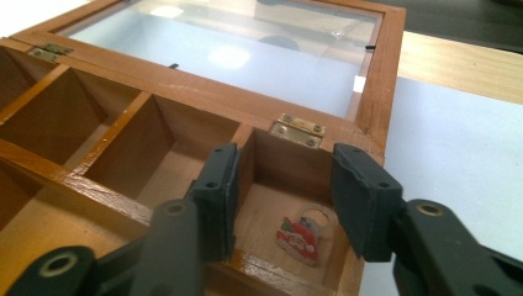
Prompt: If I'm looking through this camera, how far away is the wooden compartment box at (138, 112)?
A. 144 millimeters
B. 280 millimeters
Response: A

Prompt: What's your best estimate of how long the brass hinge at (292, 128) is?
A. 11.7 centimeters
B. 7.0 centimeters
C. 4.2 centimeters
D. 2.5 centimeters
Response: D

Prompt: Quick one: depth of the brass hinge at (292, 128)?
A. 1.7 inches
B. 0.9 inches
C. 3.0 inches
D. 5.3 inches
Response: D

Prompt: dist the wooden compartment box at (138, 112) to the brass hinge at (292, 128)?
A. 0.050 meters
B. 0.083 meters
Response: B

